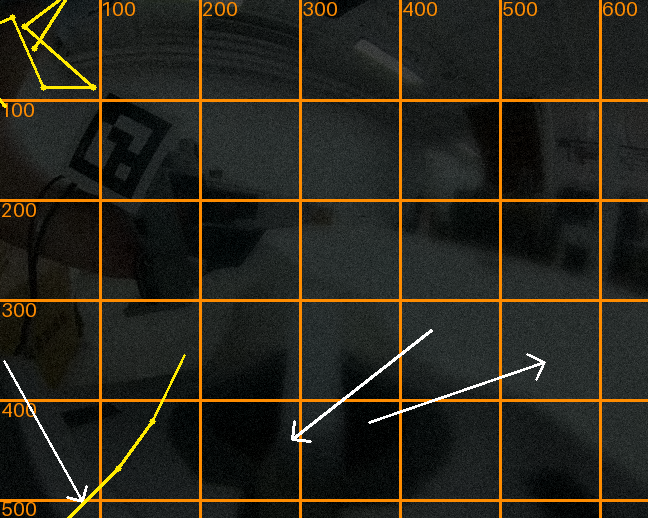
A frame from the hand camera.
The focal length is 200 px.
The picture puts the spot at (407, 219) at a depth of 4.48 m.
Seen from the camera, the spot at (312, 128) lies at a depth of 2.94 m.
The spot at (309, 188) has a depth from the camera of 3.20 m.
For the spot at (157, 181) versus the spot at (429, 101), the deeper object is the spot at (429, 101).
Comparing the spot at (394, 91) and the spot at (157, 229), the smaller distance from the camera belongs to the spot at (157, 229).
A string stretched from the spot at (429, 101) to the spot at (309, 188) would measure 2.86 m.
